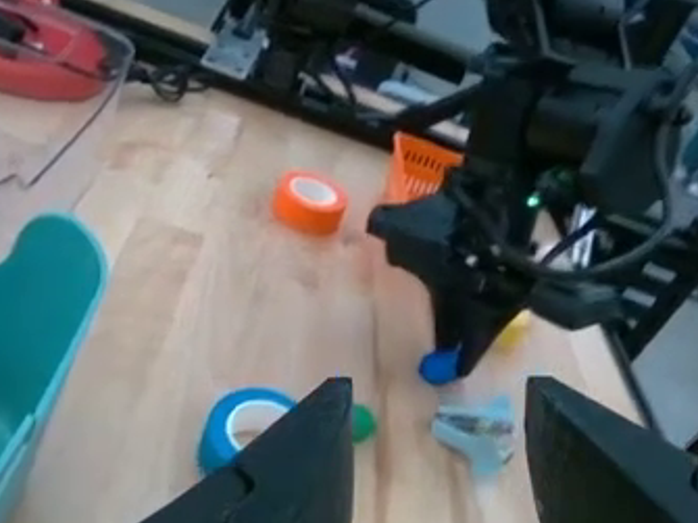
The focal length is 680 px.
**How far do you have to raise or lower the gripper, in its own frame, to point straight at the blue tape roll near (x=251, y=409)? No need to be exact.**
Down by 13 cm.

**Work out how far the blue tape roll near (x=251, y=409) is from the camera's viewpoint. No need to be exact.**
36 cm.

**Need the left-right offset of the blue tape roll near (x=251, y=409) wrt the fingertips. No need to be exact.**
Left by 8 cm.

